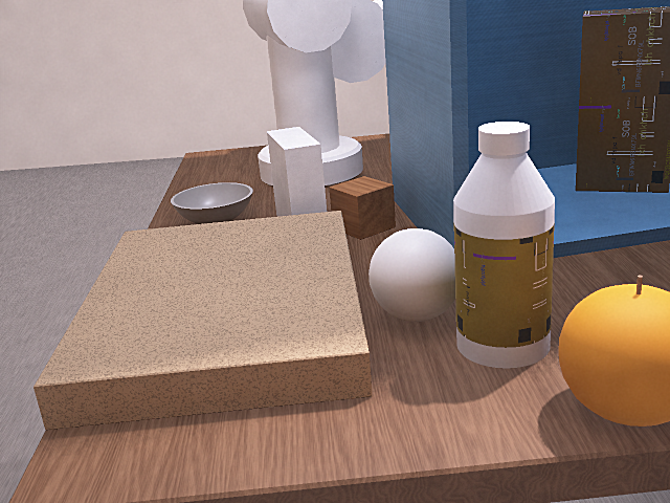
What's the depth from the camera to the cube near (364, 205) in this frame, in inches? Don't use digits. Twenty-seven inches.
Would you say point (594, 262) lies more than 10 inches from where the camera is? Yes.
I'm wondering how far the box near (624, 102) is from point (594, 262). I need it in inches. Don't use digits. Seven inches.
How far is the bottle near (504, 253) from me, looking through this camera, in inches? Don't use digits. Seventeen inches.
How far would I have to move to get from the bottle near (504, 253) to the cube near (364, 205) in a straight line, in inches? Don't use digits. Ten inches.
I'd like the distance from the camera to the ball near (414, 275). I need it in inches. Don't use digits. Twenty inches.
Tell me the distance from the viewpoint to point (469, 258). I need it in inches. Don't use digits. Eighteen inches.
